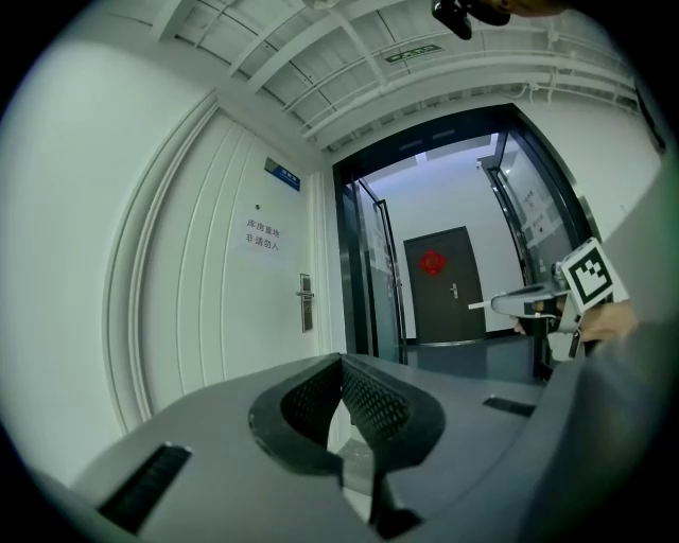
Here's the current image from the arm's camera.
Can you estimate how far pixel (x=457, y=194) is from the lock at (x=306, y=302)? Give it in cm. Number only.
430.5
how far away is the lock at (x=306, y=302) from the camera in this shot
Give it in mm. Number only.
913
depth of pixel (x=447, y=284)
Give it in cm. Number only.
308.7
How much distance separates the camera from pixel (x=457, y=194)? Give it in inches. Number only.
123.2
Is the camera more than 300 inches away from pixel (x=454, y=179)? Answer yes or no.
No.
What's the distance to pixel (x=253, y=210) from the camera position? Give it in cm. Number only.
73.0
